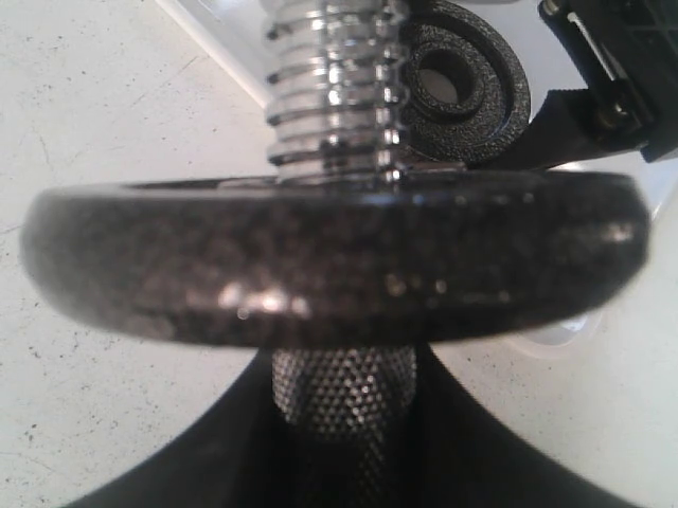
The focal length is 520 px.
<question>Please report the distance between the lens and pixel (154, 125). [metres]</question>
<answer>0.20m</answer>
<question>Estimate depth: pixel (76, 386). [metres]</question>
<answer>0.16m</answer>
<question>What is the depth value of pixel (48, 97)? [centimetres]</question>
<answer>19cm</answer>
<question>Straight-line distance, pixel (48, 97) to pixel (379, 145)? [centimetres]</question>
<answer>16cm</answer>
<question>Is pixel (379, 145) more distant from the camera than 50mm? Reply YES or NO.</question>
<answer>YES</answer>
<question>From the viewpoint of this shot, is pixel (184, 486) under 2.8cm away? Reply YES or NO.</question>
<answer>NO</answer>
